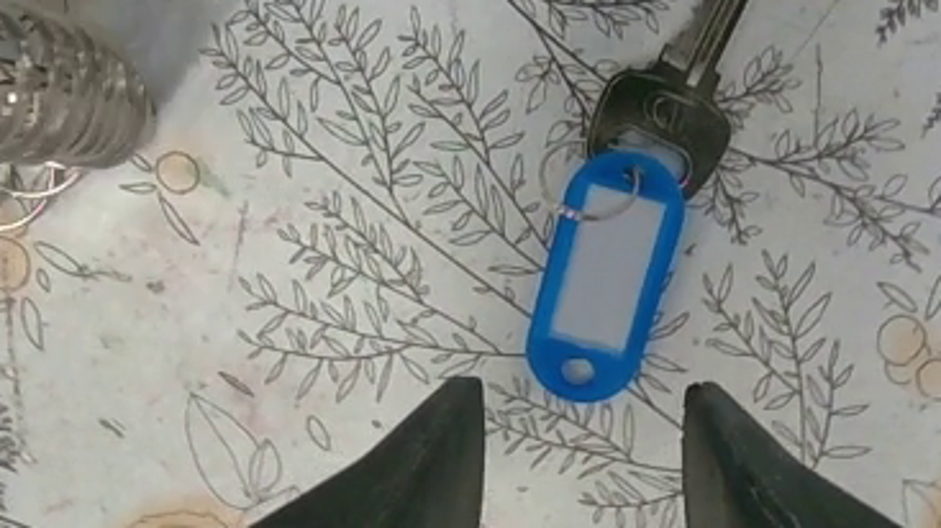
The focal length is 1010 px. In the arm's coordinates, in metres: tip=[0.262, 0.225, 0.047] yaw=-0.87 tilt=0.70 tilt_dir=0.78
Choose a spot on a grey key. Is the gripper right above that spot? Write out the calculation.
Grey key: pixel (660, 101)
Spot straight below the gripper: (598, 341)
Error right in the image ~ 0.011 m
Error up in the image ~ 0.044 m
Image right, in the arm's axes = (cos(yaw), sin(yaw)) = (cos(-0.87), sin(-0.87)) = (0.645, -0.764)
Image up, in the arm's axes = (-sin(yaw), cos(yaw)) = (0.764, 0.645)
Move = error right * image right + error up * image up = 0.011 * (0.645, -0.764) + 0.044 * (0.764, 0.645) = (0.041, 0.020) m
Target = tip + move = (0.262, 0.225) + (0.041, 0.020) = (0.303, 0.245) m
Length of the move = sqrt(0.041**2 + 0.020**2) = 0.046 m
Lined up (within 0.02 m)? 0.046 >= 0.02, so no
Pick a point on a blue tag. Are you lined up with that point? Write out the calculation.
Blue tag: pixel (608, 267)
Spot straight below the gripper: (598, 341)
Error right in the image ~ 0.002 m
Error up in the image ~ 0.014 m
Image right, in the arm's axes = (cos(yaw), sin(yaw)) = (cos(-0.87), sin(-0.87)) = (0.645, -0.764)
Image up, in the arm's axes = (-sin(yaw), cos(yaw)) = (0.764, 0.645)
Move = error right * image right + error up * image up = 0.002 * (0.645, -0.764) + 0.014 * (0.764, 0.645) = (0.012, 0.008) m
Target = tip + move = (0.262, 0.225) + (0.012, 0.008) = (0.274, 0.233) m
Length of the move = sqrt(0.012**2 + 0.008**2) = 0.014 m
Lined up (within 0.02 m)? 0.014 < 0.02, so yes
